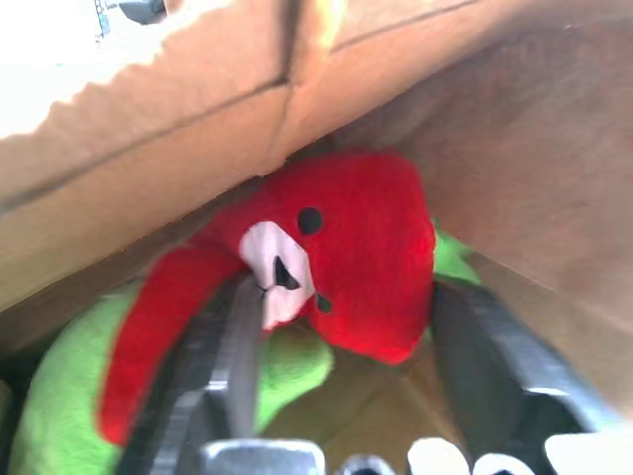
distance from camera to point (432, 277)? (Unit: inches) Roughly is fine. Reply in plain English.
Relative to the camera, point (432, 277) sits at a depth of 4in.
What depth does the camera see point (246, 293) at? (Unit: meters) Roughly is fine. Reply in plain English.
The range from the camera to point (246, 293) is 0.09m.
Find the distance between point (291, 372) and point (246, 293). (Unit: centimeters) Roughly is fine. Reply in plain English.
The vector from point (291, 372) to point (246, 293) has a length of 3cm.
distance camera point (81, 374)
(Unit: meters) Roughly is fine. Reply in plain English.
Measured from the camera, point (81, 374) is 0.11m away.
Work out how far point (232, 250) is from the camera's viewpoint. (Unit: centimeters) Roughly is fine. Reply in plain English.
Point (232, 250) lies at roughly 11cm from the camera.
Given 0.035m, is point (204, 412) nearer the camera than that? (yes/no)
no
